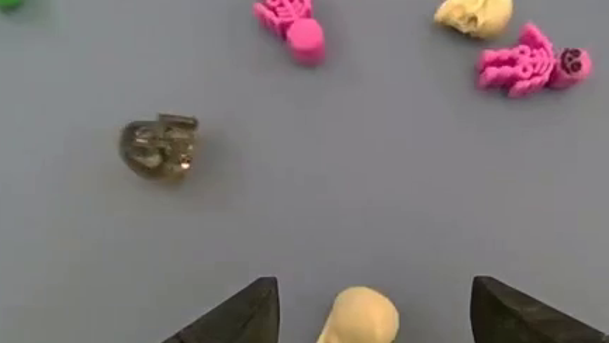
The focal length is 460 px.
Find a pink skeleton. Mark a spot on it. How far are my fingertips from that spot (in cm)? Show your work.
Where the fingertips would meet: at (381, 297), depth ≈ 10.9 cm
Pink skeleton: at (522, 68), depth ≈ 14.5 cm
Ahead = object depth - fingertip depth = 14.5 - 10.9 = 3.6 cm
Right of the fingertips ≈ 4.8 cm
Down from the fingertips ≈ -6.7 cm
Distance = sqrt(ahead^2 + right^2 + down^2) = sqrt(3.6^2 + 4.8^2 + (-6.7)^2) = 9.0 cm
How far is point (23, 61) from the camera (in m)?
0.155
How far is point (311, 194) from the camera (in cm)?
14.8
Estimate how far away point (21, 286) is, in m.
0.143
